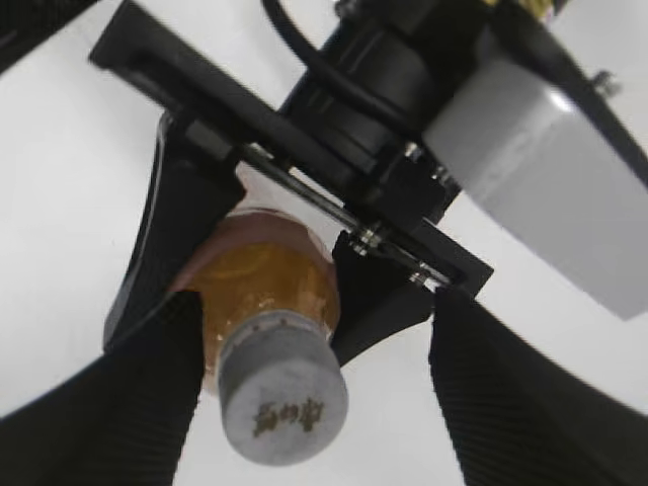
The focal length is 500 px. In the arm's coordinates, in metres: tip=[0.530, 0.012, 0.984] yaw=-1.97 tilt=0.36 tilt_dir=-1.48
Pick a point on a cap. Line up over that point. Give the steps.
Cap: pixel (284, 391)
Going straight down, the gripper lands at: (321, 328)
Error right in the picture ≈ -0.014 m
Error up in the picture ≈ -0.004 m
Picture right, in the arm's axes = (cos(yaw), sin(yaw)) = (cos(-1.97), sin(-1.97)) = (-0.389, -0.921)
Picture up, in the arm's axes = (-sin(yaw), cos(yaw)) = (0.921, -0.389)
Move = error right × picture right + error up × picture up = -0.014 × (-0.389, -0.921) + (-0.004) × (0.921, -0.389) = (0.002, 0.014) m
New position = tip + move = (0.530, 0.012) + (0.002, 0.014) = (0.532, 0.026) m
Distance to move = √(0.002² + 0.014²) = 0.014 m
Lined up already (within 0.02 m)? 0.014 < 0.02, so yes
